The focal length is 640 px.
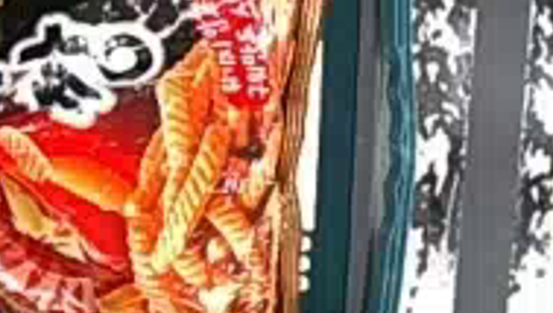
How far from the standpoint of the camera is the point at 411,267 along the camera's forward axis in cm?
189.3

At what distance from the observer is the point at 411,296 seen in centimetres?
190.2

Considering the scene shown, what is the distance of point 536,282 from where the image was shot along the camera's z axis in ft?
7.90

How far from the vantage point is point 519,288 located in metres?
2.33

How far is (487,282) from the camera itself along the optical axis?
7.153ft

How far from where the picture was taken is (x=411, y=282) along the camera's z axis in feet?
6.22

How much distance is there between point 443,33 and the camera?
191.4 cm

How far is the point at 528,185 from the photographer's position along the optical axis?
7.606ft

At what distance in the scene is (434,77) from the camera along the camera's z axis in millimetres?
1900
